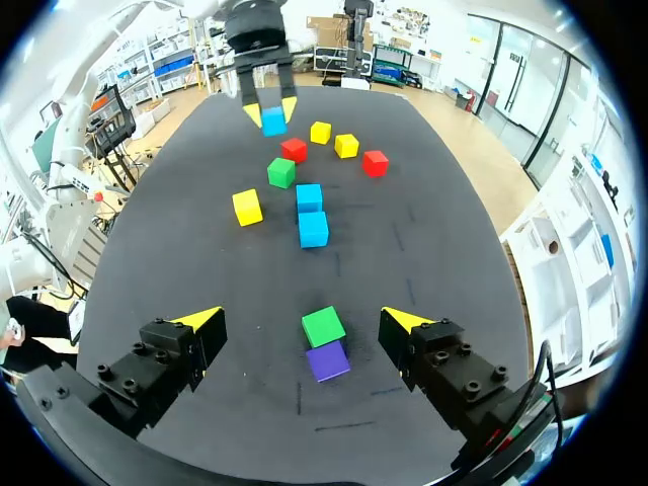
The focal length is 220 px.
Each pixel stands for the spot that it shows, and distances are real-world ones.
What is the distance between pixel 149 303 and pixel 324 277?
0.723 ft

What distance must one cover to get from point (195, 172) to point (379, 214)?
1.021 feet

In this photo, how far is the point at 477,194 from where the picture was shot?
0.320m

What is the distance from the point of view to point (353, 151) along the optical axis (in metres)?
0.342

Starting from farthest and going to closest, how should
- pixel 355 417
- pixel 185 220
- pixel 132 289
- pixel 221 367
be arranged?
pixel 185 220, pixel 132 289, pixel 221 367, pixel 355 417

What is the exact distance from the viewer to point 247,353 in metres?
0.182

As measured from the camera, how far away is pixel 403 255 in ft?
0.813

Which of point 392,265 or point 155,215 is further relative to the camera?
point 155,215

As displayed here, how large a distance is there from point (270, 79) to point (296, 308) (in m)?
3.832

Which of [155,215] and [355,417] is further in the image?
[155,215]

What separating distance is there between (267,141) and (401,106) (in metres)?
0.437

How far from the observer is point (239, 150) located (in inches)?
14.20

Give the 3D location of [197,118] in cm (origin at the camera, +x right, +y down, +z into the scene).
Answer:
(-30.2, -31.6, 45.6)

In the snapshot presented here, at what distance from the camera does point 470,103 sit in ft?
9.129

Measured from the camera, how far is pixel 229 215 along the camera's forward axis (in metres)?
0.277

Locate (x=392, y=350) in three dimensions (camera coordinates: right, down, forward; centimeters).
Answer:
(4.0, 5.6, 8.8)

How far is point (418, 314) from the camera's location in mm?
206

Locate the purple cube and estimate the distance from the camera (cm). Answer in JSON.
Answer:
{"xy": [329, 360], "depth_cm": 15.6}
